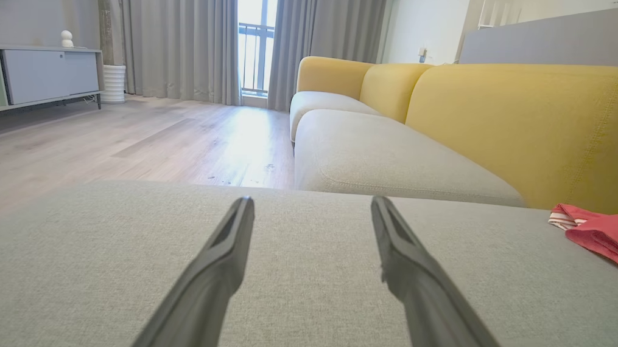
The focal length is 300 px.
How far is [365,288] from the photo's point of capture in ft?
0.889

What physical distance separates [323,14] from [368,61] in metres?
0.761

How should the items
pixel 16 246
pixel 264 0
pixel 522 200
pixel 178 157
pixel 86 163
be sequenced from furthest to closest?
1. pixel 264 0
2. pixel 178 157
3. pixel 86 163
4. pixel 522 200
5. pixel 16 246

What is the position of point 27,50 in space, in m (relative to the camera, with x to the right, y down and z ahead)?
(-1.757, -0.769, 1.797)

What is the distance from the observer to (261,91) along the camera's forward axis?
3889 mm

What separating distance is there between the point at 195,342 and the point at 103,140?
7.164 feet

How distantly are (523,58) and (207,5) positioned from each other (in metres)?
3.290

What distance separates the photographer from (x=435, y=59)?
6.861ft

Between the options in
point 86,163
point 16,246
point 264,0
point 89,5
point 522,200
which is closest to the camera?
point 16,246

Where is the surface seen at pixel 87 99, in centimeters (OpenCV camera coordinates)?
(-211.8, -70.6, 281.3)

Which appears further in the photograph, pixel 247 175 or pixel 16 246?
pixel 247 175

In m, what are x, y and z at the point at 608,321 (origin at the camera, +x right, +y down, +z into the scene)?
(0.286, 0.142, 0.263)

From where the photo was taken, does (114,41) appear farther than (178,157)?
Yes

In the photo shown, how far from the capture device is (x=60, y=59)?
2.093m

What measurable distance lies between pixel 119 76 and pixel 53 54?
92.1 cm

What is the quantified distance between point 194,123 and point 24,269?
246.9 cm

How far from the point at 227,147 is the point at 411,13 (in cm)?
201.7

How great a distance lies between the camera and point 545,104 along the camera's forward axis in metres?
0.774

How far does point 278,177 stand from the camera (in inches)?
63.15

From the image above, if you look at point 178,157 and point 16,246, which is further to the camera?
point 178,157

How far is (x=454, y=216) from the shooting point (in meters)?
0.447

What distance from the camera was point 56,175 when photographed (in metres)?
1.288

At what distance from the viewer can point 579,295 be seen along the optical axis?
294 mm
